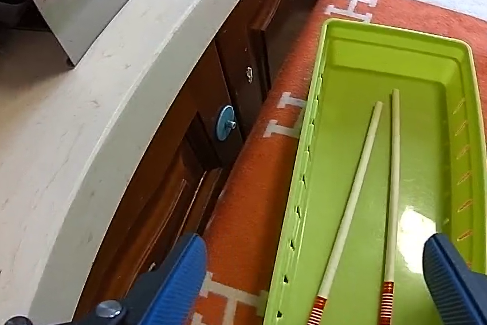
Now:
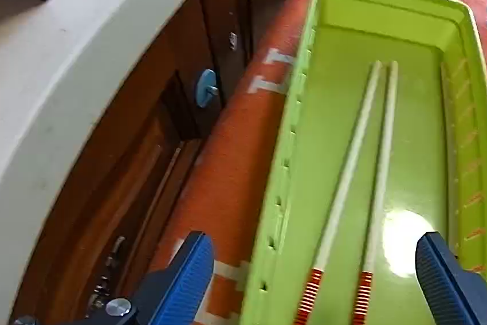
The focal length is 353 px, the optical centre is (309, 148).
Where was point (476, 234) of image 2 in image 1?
hidden
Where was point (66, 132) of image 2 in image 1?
[106, 193]
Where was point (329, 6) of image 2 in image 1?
[336, 49]
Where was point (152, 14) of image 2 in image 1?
[172, 78]
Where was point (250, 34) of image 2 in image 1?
[266, 60]
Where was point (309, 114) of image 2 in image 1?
[319, 158]
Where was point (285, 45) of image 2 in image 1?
[297, 88]
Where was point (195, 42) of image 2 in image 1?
[213, 84]
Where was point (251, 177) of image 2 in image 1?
[267, 217]
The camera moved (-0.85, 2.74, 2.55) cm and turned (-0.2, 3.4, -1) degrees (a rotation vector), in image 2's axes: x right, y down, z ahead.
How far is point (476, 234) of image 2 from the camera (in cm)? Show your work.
Same point in image 1: hidden, so can't triangulate
Depth by eye ≈ 17.1 cm
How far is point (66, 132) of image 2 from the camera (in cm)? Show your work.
Same point in image 1: (106, 193)
Lens distortion: too large to triangulate
Depth by eye ≈ 12.6 cm
